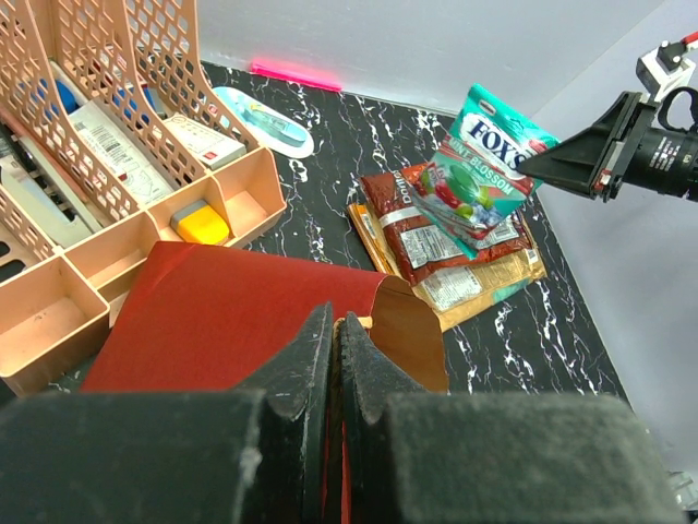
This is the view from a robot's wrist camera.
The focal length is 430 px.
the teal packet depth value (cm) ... 50.4
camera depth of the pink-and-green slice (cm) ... not in view
